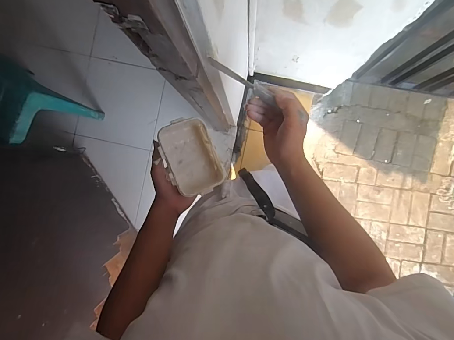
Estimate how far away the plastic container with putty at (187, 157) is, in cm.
53.7
